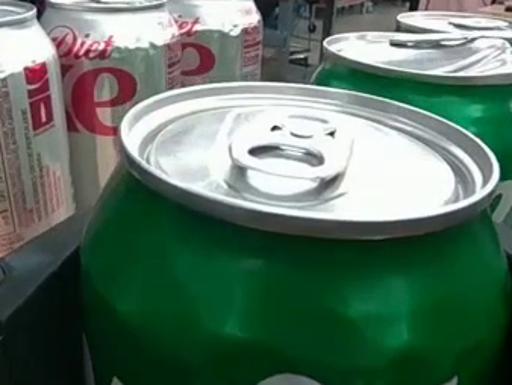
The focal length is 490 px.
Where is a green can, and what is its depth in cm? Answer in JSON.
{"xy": [296, 287], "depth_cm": 5.8}
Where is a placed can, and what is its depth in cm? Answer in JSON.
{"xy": [212, 8], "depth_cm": 24.8}
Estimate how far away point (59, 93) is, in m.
0.18
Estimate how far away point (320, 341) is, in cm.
5.6
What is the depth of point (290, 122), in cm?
8.0
